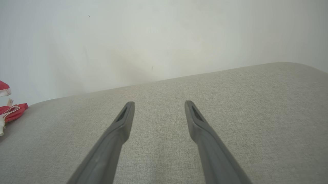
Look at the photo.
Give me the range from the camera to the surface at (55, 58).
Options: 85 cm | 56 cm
56 cm
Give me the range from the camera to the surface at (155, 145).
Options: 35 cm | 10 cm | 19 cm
19 cm
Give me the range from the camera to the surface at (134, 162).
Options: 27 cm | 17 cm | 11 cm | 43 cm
17 cm
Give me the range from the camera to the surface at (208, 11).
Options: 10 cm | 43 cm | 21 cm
43 cm
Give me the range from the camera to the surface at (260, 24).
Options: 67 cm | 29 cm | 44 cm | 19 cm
44 cm
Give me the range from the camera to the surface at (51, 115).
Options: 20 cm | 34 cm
34 cm
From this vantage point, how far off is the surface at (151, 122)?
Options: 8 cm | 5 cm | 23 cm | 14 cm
23 cm
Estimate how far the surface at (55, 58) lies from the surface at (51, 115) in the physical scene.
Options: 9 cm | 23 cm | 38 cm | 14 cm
38 cm
